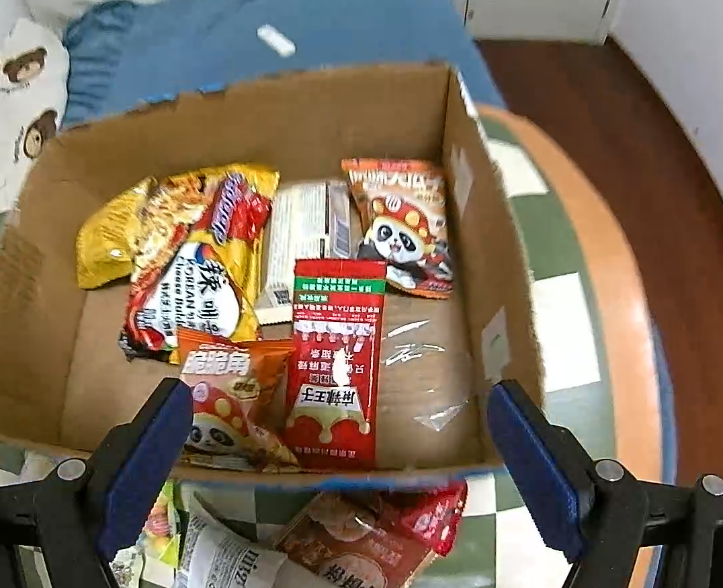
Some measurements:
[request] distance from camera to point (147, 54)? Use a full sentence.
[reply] In this image, the depth of point (147, 54) is roughly 95.7 cm.
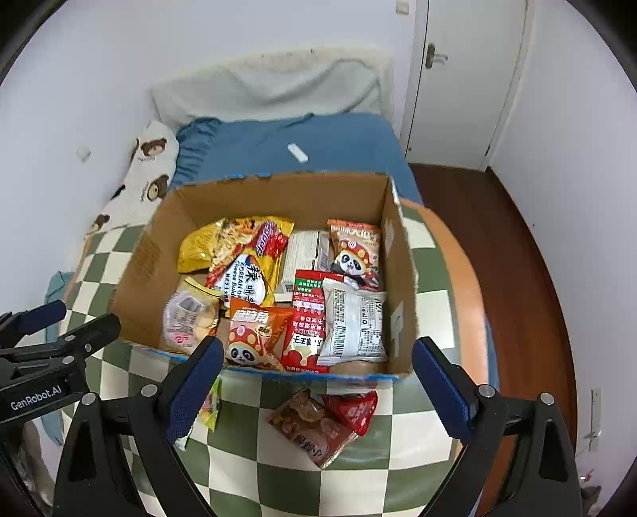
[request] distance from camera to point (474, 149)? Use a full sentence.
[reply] In this image, the depth of point (474, 149) is roughly 160.0 cm.
